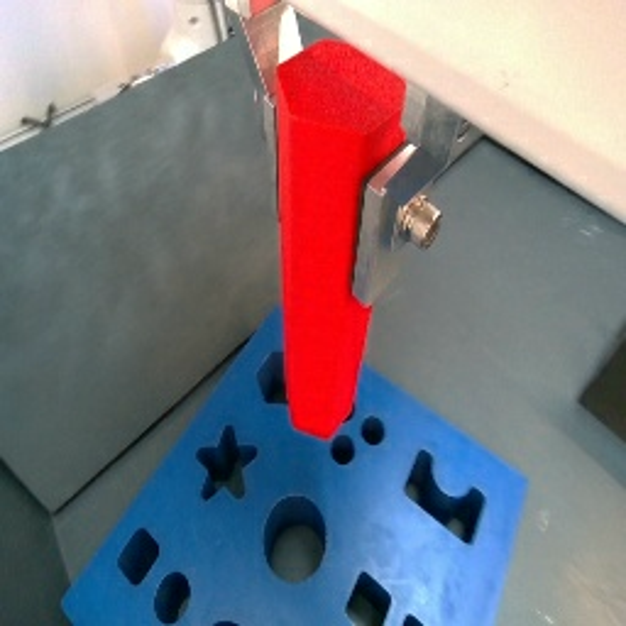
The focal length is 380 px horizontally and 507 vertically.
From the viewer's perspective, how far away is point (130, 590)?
0.803ft

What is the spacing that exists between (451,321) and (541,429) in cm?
11.3

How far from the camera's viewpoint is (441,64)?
7.0 cm

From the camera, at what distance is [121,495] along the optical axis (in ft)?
1.070

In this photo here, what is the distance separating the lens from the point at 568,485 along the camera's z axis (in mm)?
319

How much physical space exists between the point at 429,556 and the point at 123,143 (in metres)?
0.347

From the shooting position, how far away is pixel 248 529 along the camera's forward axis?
26.2cm

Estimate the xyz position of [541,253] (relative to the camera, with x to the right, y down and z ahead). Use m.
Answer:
(0.282, -0.056, 0.453)

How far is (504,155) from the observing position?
552mm

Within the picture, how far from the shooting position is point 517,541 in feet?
0.981

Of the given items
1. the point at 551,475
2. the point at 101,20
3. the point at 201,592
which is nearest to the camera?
the point at 201,592

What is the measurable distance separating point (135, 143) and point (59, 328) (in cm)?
13.7

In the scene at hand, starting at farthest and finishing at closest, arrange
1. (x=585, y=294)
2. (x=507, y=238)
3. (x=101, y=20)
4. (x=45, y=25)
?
(x=101, y=20) → (x=45, y=25) → (x=507, y=238) → (x=585, y=294)

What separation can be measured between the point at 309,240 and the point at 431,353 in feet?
0.931

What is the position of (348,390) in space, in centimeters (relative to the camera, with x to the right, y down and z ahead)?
(2.1, 2.8, 19.1)

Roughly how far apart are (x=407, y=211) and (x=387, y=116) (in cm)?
2.2

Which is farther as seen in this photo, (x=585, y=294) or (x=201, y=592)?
(x=585, y=294)

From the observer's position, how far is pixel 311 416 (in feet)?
0.661

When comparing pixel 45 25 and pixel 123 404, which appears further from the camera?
pixel 45 25

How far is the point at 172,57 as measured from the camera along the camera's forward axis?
1.774 ft

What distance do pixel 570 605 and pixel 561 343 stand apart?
0.622 ft

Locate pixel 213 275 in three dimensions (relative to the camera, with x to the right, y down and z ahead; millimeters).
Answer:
(-90, -30, 377)
